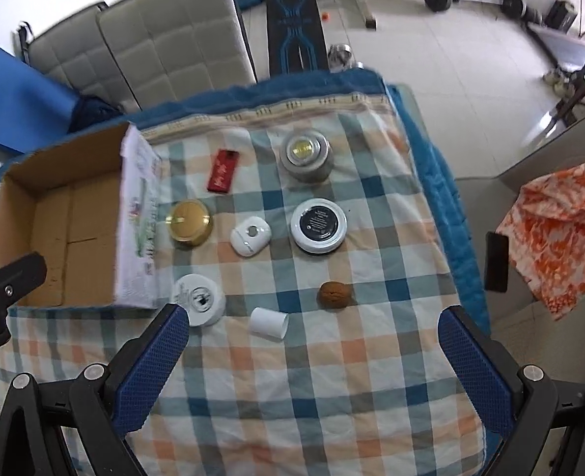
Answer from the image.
I'd like to know how much farther the weight bench at pixel column 297, row 24 is than the white round lid at pixel column 198, row 298 from where the camera is. In mm, please. Answer in a sentence.
Subtracting the depth of the white round lid at pixel column 198, row 298 from that of the weight bench at pixel column 297, row 24 gives 922 millimetres.
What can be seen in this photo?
An open box, several small round items, a small red item, a dark rectangular object and a striped patterned cloth are in view, with gripper fingers at the edges.
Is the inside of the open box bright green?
No, the inside of the open box is brown.
Is it the small white cylinder at pixel column 268, row 322 or the red lighter at pixel column 222, row 170 that's closer to the camera? Answer in a sentence.
Between the red lighter at pixel column 222, row 170 and the small white cylinder at pixel column 268, row 322, the nearer to the camera turns out to be the small white cylinder.
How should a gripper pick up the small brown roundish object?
Gently, by its opposite sides.
